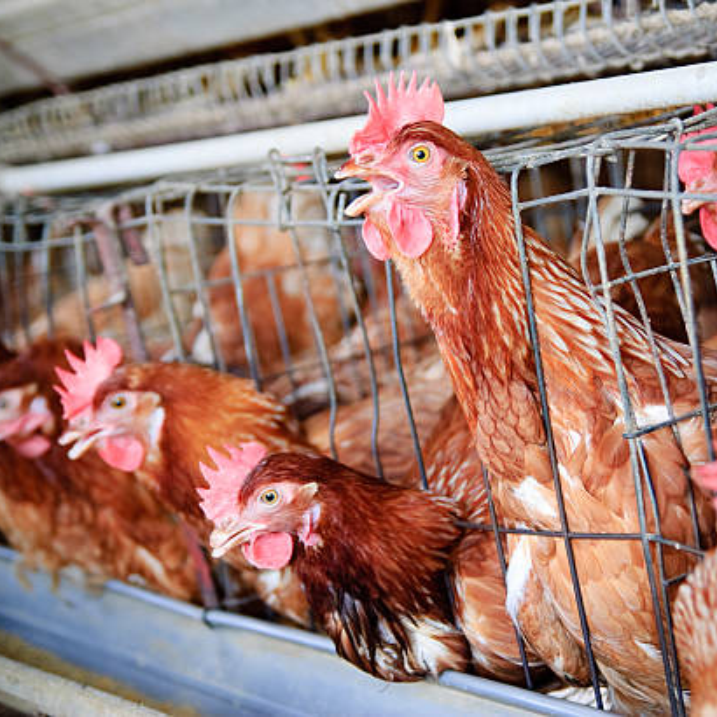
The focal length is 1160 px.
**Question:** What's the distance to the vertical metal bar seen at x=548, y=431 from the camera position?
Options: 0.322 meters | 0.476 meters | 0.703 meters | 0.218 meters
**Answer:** 0.703 meters

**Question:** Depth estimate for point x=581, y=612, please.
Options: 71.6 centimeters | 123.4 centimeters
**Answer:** 71.6 centimeters

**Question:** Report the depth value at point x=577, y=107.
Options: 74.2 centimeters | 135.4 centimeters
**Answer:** 74.2 centimeters

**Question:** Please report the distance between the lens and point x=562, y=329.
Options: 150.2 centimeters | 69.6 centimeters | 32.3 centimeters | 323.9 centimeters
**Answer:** 69.6 centimeters

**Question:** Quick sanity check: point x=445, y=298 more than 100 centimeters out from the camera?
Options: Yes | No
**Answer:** No

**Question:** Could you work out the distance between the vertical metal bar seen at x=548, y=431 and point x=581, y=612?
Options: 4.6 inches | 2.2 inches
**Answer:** 4.6 inches

